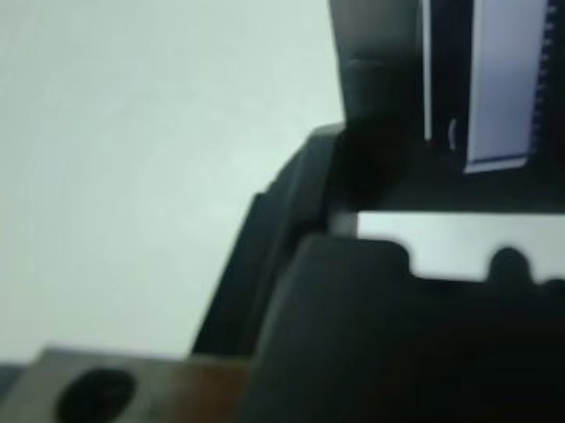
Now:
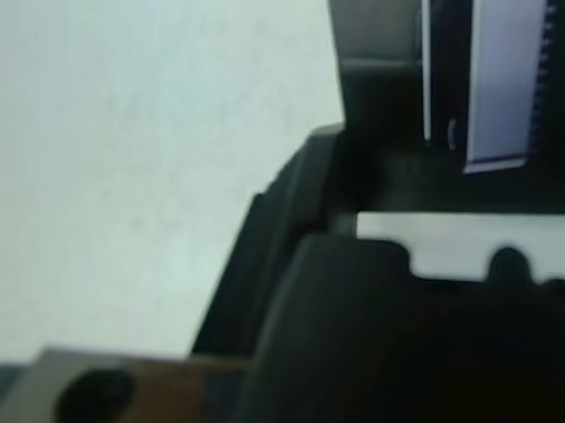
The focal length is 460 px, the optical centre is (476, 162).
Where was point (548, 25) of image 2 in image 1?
moved
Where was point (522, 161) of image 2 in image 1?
moved
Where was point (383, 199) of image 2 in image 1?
on the gripper
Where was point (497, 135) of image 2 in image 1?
moved
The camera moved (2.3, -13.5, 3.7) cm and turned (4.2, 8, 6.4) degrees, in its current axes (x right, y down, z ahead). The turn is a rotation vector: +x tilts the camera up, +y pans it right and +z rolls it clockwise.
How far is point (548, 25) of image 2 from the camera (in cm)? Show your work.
Match in image 1: it moved, so can't triangulate
Depth ~ 8.6 cm
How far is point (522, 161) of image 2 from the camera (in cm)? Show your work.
Match in image 1: it moved, so can't triangulate
Depth ~ 10.0 cm
